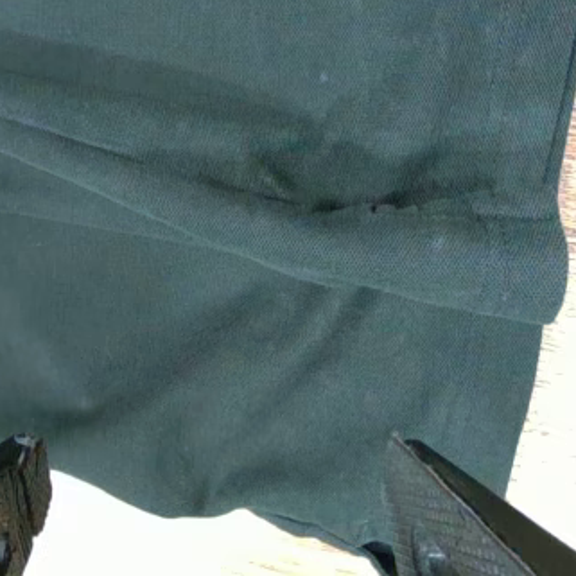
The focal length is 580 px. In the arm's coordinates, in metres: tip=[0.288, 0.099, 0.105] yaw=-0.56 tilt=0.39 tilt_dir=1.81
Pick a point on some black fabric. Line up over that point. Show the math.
Black fabric: at (103, 187)
Where the gripper would land: (309, 301)
Gap right in the picture ≈ -0.072 m
Gap up in the picture ≈ 0.038 m
Picture right, in the arm's axes = (cos(yaw), sin(yaw)) = (cos(-0.56), sin(-0.56)) = (0.847, -0.531)
Picture up, in the arm's axes = (-sin(yaw), cos(yaw)) = (0.531, 0.847)
Move = gap right * picture right + gap up * picture up = -0.072 * (0.847, -0.531) + 0.038 * (0.531, 0.847) = (-0.041, 0.070) m
Target = tip + move = (0.288, 0.099) + (-0.041, 0.070) = (0.247, 0.169) m
Length of the move = sqrt((-0.041)^2 + 0.070^2) = 0.081 m
Already lined up (within 0.02 m)? 0.081 >= 0.02, so no
